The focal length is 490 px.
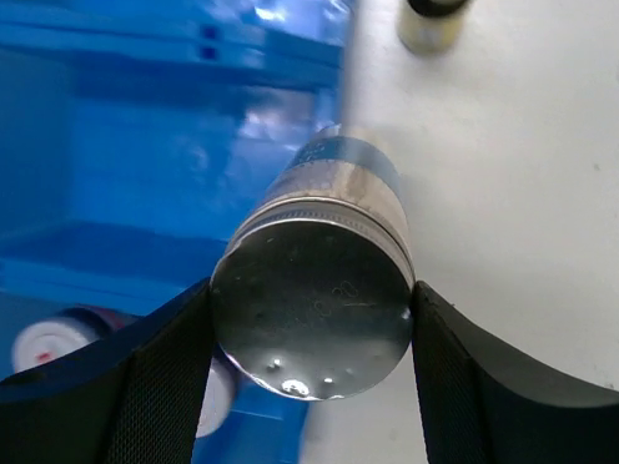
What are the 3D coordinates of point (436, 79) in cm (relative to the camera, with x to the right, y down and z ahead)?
(9.2, -11.1, 34.9)

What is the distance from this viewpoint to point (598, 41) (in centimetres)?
32.5

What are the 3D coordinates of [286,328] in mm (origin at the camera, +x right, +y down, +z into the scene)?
(-6, 27, 135)

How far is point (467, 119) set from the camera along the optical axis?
351 mm

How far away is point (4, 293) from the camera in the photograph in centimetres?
35.3

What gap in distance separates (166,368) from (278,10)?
0.321 meters

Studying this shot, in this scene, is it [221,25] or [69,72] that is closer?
[221,25]

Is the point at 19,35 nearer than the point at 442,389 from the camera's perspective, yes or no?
No

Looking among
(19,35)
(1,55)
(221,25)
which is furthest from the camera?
(1,55)

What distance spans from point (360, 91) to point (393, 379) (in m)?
0.233

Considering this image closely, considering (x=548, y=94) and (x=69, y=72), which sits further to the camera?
(x=69, y=72)

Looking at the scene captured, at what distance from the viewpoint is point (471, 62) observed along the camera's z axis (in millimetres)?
343

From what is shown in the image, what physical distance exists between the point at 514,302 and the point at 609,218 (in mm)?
93

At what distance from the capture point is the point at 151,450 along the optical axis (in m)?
0.090

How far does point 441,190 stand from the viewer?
365mm

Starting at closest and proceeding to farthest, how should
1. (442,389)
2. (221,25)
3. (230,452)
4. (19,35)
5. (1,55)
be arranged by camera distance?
(442,389), (221,25), (19,35), (1,55), (230,452)

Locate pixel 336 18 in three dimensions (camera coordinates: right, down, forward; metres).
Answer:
(0.017, -0.133, 0.304)

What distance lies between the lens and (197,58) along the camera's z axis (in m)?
0.266

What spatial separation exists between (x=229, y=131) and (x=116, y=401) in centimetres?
32.3

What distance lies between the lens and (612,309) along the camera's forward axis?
36.0 cm

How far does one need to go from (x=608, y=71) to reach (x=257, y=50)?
0.246 meters

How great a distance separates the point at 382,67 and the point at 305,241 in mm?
265

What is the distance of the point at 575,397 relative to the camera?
0.060 meters
